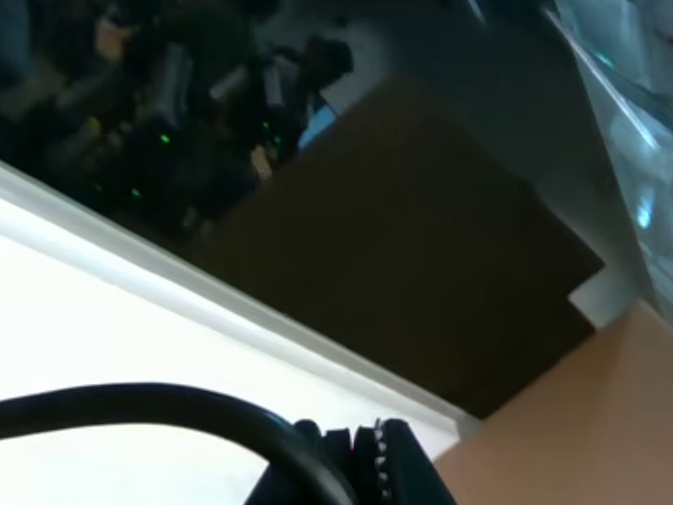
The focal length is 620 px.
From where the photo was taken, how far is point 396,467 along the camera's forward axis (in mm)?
76

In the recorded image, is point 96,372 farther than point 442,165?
No

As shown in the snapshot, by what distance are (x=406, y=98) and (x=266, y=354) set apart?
31.7cm

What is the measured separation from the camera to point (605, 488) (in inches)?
38.99

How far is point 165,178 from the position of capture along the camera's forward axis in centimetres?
55.1

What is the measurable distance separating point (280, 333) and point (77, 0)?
401 mm

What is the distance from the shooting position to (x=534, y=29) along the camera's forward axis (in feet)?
2.058

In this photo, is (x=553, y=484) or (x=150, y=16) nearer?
(x=150, y=16)

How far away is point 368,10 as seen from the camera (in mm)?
530

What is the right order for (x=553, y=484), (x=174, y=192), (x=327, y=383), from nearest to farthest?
(x=174, y=192) < (x=327, y=383) < (x=553, y=484)

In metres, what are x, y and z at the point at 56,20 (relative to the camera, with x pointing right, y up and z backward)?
(-0.192, 0.159, -0.423)

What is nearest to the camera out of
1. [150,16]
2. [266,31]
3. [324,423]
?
[150,16]

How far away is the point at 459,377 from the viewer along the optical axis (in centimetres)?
111.6

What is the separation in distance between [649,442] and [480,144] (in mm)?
602

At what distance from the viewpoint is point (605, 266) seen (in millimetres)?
1076

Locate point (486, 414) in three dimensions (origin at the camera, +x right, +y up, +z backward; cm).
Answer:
(27.7, -29.7, -114.9)

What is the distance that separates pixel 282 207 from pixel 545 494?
2.362 ft

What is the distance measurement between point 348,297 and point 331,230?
132 millimetres

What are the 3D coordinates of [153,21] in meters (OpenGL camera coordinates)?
(-0.134, 0.170, -0.454)

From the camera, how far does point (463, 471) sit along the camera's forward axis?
1.123m

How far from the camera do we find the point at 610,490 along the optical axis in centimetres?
98.5

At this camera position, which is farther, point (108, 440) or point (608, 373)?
point (608, 373)

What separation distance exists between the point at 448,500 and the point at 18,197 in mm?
447
